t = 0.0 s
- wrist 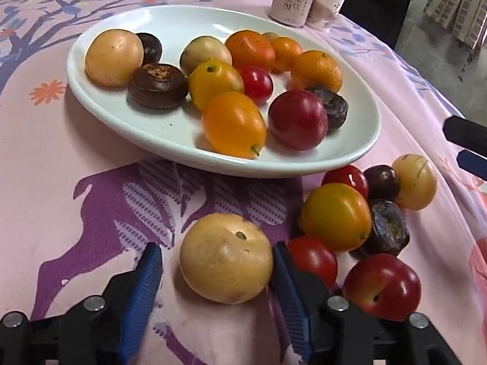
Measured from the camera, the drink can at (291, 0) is 38.0 cm away.
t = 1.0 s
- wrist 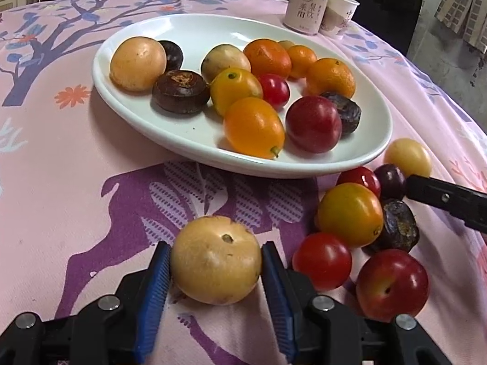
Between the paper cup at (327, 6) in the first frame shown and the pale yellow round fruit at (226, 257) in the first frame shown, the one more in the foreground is the pale yellow round fruit.
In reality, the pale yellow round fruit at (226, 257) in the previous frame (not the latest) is 3.8 cm wide.
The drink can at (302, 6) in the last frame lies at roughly 39.1 cm from the camera.
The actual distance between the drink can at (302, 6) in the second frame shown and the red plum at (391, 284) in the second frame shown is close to 44.5 cm.
